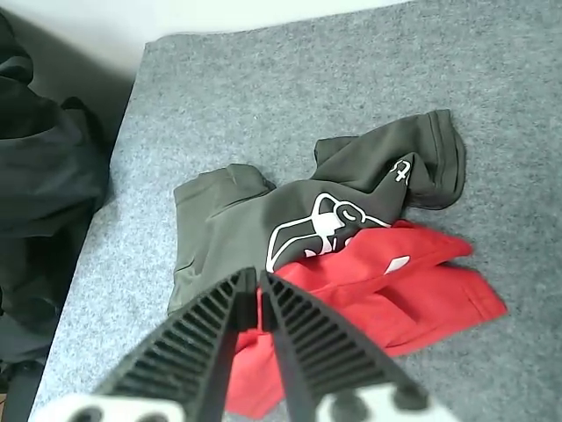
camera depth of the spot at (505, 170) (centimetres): 34
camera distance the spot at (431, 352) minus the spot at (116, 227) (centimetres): -16
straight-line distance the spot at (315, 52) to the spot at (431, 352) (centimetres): 33
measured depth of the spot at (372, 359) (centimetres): 9
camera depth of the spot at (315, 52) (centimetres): 45
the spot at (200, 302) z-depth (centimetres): 12
